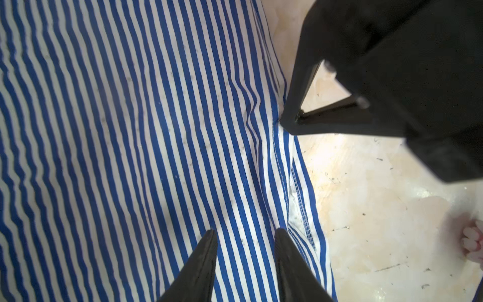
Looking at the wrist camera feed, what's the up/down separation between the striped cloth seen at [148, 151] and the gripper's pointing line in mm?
up: 21 mm

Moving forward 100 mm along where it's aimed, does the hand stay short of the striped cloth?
nope

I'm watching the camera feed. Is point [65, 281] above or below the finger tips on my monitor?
below

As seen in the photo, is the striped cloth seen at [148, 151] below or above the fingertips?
above

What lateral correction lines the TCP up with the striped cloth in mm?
left: 78 mm

